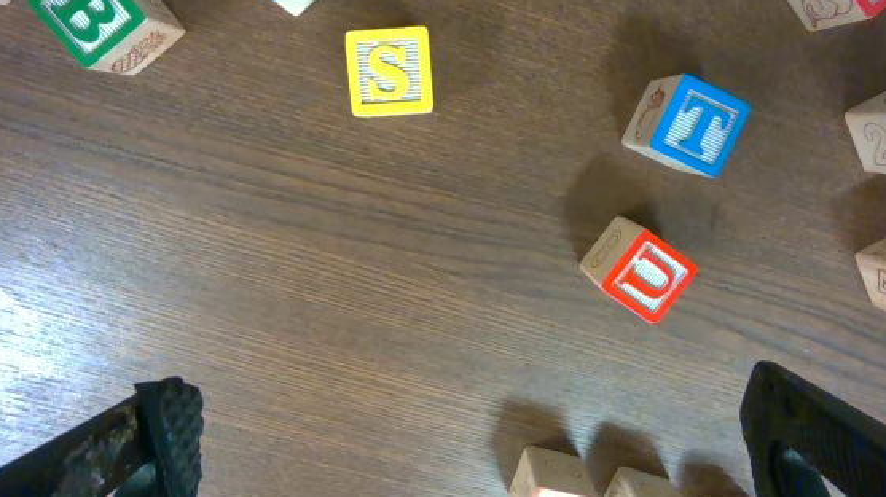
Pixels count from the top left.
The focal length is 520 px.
### how far till the fingertips are even with the block located at 96,3
Answer in millimeters. Leave out the unit.
125

### how far till the fingertips are even with the cube located at 687,123
Answer in millimeters. Leave out the unit.
122

### Measure how far the block located at 96,3 sits above or below the gripper's centerline in the wrist view. Answer in millimeters.
up: 61

### Find the left/right offset of the cube located at 687,123 relative to the tips of the gripper. Answer in millimeters.
right: 88

